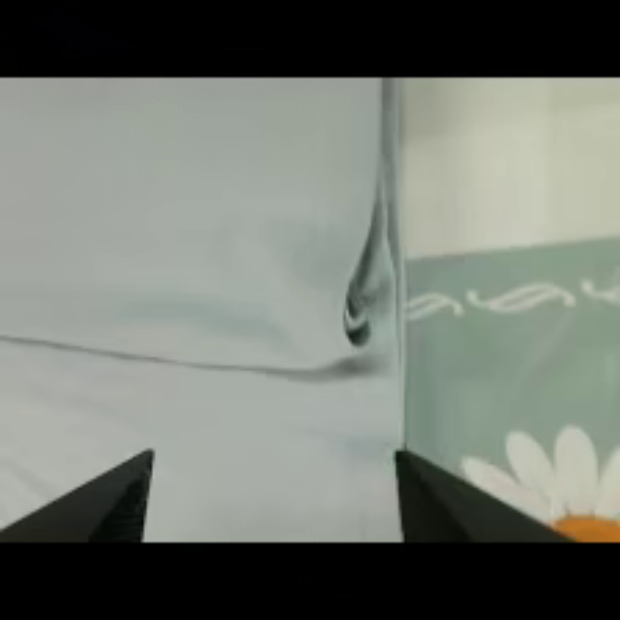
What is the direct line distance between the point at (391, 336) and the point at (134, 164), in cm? I'd say 12.5 cm.
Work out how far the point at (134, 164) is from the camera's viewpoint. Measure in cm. Somewhere near 25.8 cm.
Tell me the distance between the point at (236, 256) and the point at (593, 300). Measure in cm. Best guess: 13.4 cm.
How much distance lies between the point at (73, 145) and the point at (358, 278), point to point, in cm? Approximately 13.1 cm.
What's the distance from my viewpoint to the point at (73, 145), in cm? 26.6 cm or so.
